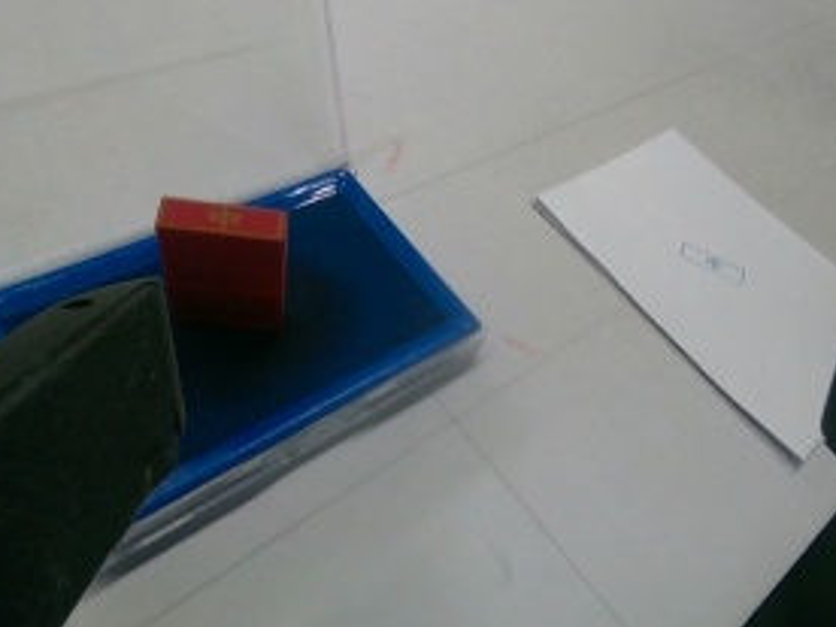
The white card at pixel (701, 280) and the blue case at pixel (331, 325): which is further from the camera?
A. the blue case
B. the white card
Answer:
B
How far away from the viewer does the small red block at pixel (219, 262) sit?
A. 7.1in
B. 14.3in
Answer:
A
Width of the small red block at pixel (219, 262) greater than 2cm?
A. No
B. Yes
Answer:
B
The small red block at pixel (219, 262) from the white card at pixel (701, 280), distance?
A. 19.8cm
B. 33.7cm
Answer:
A
